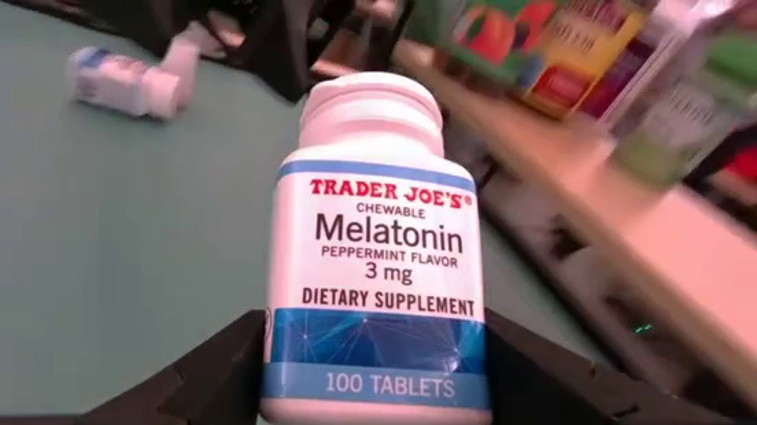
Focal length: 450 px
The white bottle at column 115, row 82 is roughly 5 centimeters across.
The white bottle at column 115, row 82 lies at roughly 37 centimeters from the camera.
